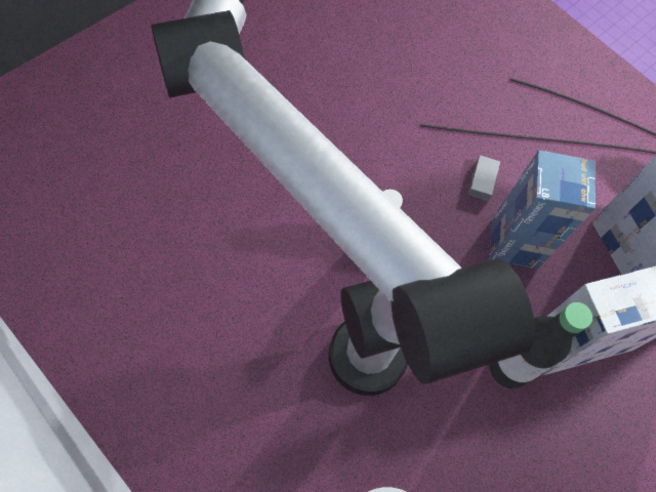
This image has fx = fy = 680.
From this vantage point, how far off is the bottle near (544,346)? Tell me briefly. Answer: I'd say 79.6 centimetres.
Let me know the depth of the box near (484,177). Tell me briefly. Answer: The camera is 105.0 centimetres from the box near (484,177).
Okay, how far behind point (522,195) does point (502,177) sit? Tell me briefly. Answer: 17.7 centimetres.
